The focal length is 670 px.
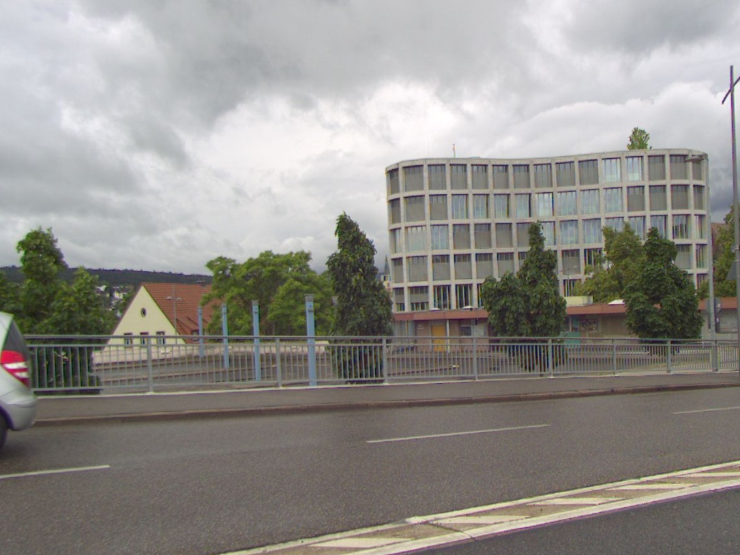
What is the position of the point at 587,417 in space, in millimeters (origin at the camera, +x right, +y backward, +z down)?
(3300, -9985, 2041)

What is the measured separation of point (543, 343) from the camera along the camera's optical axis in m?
18.0

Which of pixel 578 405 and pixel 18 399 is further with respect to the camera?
pixel 578 405

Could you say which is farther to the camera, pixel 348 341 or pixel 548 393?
pixel 348 341

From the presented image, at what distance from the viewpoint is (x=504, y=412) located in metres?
10.6

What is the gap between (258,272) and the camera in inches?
2198

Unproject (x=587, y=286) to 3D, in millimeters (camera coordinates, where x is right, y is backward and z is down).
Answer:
(18772, -57087, 702)

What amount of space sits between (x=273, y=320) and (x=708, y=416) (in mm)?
57589

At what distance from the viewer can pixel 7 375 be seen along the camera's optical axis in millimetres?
6999

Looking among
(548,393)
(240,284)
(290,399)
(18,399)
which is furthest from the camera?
(240,284)

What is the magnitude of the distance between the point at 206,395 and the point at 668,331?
15844mm

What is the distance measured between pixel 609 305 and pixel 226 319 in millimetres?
31923

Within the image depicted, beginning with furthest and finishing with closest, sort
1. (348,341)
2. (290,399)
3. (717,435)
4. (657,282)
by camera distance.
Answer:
(657,282) → (348,341) → (290,399) → (717,435)

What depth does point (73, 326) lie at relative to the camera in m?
7.31

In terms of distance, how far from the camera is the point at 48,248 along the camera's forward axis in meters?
12.8

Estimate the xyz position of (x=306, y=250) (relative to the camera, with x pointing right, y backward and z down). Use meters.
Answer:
(-5.56, -59.80, -2.25)

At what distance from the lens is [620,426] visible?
8794mm

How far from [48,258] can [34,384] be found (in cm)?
621

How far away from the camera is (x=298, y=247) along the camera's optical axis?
59796mm

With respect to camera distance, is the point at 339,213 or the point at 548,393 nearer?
the point at 548,393

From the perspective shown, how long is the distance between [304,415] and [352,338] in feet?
17.8

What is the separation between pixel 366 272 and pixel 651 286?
10.5 m

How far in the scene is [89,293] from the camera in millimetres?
12777
